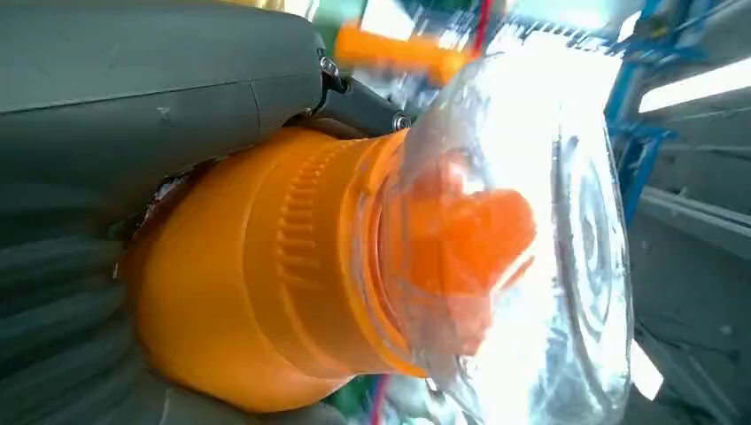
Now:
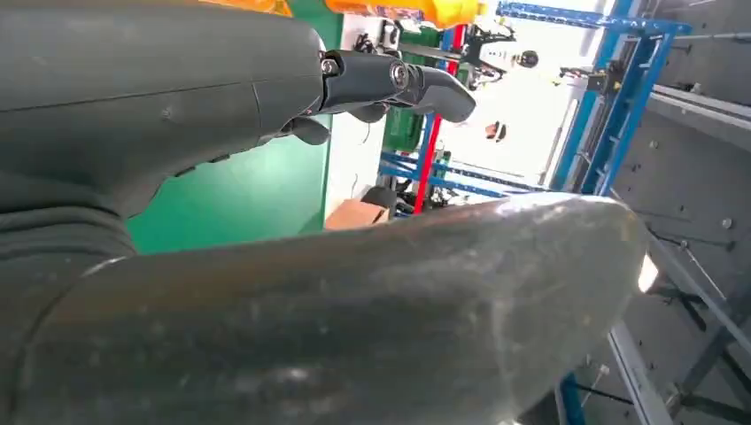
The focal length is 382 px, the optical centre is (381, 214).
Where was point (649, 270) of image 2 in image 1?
[654, 374]
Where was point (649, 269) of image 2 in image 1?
[653, 373]
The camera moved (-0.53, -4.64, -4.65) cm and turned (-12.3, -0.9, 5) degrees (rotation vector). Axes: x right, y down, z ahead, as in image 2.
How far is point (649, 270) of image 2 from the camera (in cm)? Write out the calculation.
Match in image 1: (654, 374)
Lens distortion: small
Without the rotation = (654, 374) rotated by (12.3, 0.9, -5) degrees = (656, 263)
Shift in x = 656 - 649 = 7 px, too small to triangulate
Depth ≈ 248.0 cm
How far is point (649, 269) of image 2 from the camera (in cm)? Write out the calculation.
Match in image 1: (653, 373)
Lens distortion: small
Without the rotation = (653, 373) rotated by (12.3, 0.9, -5) degrees = (655, 262)
Shift in y = 262 - 269 = -7 px, too small to triangulate
Depth ≈ 248.0 cm
